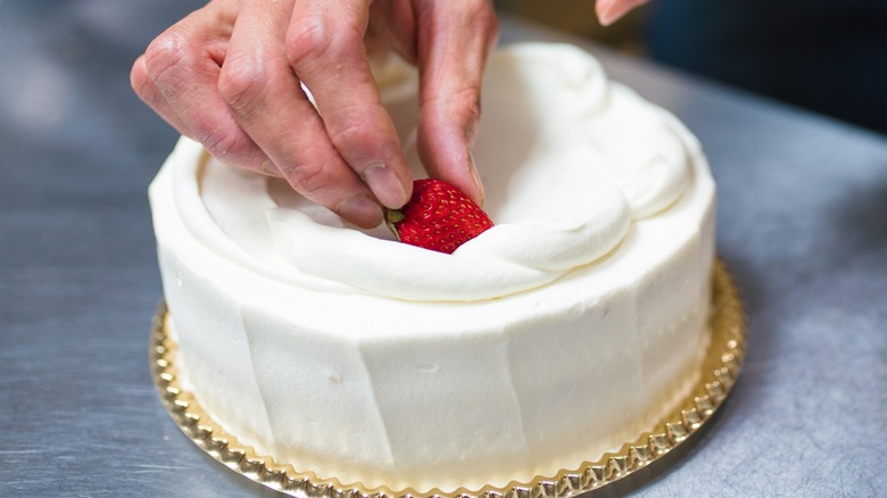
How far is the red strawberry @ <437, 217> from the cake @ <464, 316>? 31 millimeters
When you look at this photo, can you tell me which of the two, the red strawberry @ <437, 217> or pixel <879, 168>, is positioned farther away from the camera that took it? Pixel <879, 168>
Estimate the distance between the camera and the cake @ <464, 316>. 391 millimeters
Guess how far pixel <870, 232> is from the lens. 545 millimeters
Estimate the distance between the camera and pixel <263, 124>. 396 millimeters
